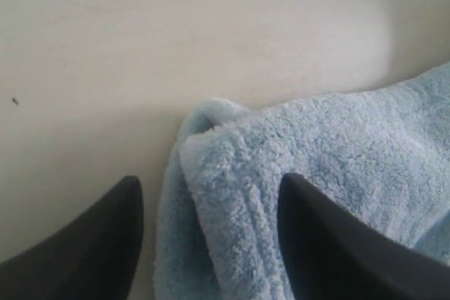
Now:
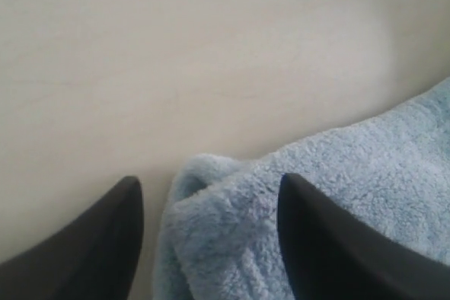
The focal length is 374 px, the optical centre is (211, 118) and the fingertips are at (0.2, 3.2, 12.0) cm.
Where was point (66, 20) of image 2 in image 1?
out of view
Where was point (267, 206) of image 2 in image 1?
[275, 150]
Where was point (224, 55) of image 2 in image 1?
[238, 10]
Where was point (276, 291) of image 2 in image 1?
[275, 228]
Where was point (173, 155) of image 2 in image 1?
[185, 98]
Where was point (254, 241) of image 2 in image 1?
[261, 179]
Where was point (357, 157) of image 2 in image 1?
[355, 121]
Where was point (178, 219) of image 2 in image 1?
[194, 149]
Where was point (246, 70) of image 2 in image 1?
[257, 27]
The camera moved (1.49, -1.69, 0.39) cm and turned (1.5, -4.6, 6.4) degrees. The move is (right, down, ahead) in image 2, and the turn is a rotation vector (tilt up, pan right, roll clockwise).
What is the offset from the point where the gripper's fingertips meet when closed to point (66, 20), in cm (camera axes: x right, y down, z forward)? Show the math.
In image 1: out of view, so can't triangulate
Depth by eye ≈ 12.6 cm
Right of the camera = (x - centre x) · depth / focal length = (66 - 211) · 12.6 / 374 = -4.9 cm
Down from the camera = (y - centre y) · depth / focal length = (20 - 118) · 12.6 / 374 = -3.3 cm
From the fingertips = (right, down, depth) - fingertips = (-4.9, -3.3, 12.6) - (0.2, 3.2, 12.0) = (-5.1, -6.5, 0.6) cm
Is that point where the fingertips would close? no
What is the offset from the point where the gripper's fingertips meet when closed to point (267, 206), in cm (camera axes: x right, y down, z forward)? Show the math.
In image 1: (275, 150)
Lens distortion: small
Without the rotation = (275, 150) rotated by (-1.5, 4.6, -6.4) degrees = (310, 151)
Parallax in y = 151 - 206 = -55 px
Pixels from centre = 151 - 118 = 33 px
Depth = (focal length · move down - pixels from centre · move ahead) / parallax = (374 · (-1.69) - 33 · 0.39) / (-55) = (-632.06 - 12.87) / (-55) = -644.93 / (-55) = 11.7 cm
Right of the camera = (x - centre x) · depth / focal length = (267 - 211) · 11.7 / 374 = 1.8 cm
Down from the camera = (y - centre y) · depth / focal length = (206 - 118) · 11.7 / 374 = 2.8 cm
From the fingertips = (right, down, depth) - fingertips = (1.8, 2.8, 11.7) - (0.2, 3.2, 12.0) = (1.6, -0.4, -0.3) cm
Is that point where the fingertips would close? yes
